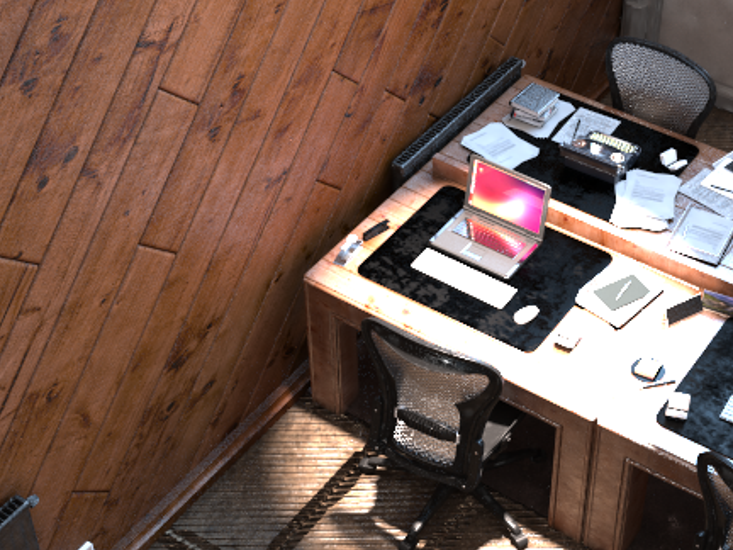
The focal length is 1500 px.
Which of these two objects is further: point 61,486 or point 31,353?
point 61,486

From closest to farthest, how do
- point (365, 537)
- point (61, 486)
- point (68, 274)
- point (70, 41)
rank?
point (70, 41), point (68, 274), point (61, 486), point (365, 537)

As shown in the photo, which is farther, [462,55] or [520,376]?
[462,55]

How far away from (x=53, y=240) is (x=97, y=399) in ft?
2.61

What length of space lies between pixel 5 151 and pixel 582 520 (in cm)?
272

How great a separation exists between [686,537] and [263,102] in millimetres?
2418

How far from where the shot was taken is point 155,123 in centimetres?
513

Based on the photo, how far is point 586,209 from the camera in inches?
252

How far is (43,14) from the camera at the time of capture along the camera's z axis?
4.48 metres

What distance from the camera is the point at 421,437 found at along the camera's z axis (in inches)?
232

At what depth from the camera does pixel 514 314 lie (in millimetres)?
5918

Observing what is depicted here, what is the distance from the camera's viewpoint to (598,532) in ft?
19.5

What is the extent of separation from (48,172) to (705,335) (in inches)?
103

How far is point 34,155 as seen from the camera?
471 centimetres

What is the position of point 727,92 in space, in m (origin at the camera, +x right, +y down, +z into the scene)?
(1.97, -1.00, 8.07)

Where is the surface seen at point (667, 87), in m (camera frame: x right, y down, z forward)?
(1.38, -0.86, 6.81)

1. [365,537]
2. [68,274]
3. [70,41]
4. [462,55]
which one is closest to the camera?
[70,41]

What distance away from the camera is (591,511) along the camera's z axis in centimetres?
588

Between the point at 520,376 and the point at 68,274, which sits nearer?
the point at 68,274

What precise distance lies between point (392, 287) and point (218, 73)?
124 cm

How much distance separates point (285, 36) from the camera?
5.56 metres

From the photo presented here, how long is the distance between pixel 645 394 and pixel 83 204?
7.13 ft

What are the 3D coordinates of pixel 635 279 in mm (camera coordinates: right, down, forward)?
(1092, 18, 6050)
